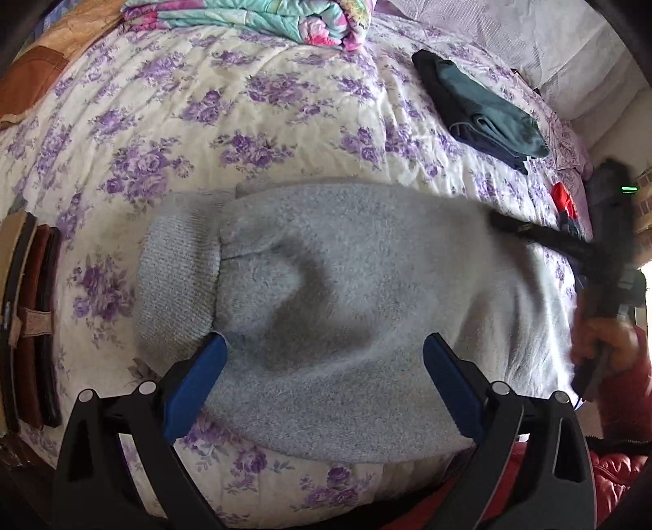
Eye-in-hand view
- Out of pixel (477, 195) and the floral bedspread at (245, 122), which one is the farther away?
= pixel (477, 195)
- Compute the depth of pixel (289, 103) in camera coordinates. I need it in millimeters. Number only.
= 207
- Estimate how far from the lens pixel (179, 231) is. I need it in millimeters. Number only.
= 98
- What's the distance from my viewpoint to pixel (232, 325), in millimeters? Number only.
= 102
